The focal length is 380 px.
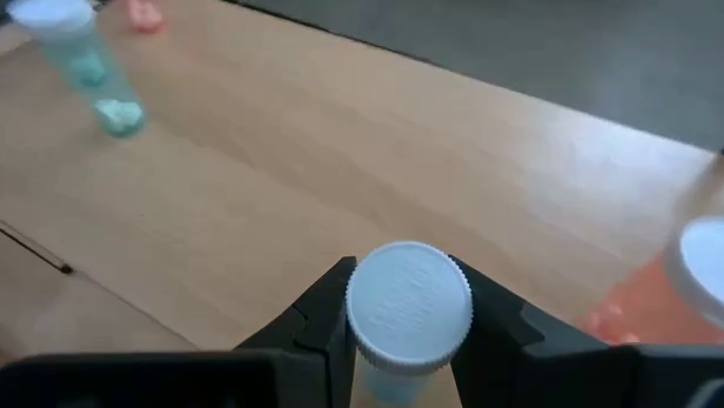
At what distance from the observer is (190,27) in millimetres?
262

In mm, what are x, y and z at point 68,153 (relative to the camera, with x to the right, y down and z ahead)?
(-149, -26, 193)

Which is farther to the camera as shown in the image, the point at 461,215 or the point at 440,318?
the point at 461,215

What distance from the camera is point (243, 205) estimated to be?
0.172 meters

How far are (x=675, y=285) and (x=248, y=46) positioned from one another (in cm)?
24.7

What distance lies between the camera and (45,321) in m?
0.290

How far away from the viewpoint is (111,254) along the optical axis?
6.21 inches

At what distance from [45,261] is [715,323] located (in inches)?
16.45

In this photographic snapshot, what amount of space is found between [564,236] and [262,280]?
12.6 centimetres

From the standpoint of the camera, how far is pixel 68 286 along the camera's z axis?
1.008 feet

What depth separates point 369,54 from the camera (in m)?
0.240

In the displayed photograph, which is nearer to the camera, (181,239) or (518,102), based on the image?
(181,239)

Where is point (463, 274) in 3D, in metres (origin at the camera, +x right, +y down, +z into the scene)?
(0.023, 0.016, 0.085)

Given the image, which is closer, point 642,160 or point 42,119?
point 642,160

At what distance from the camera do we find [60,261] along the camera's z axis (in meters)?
0.159

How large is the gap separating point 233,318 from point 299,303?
0.078 m

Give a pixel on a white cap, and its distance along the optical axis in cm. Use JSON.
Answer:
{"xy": [407, 276], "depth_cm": 8.2}

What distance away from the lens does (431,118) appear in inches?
8.04
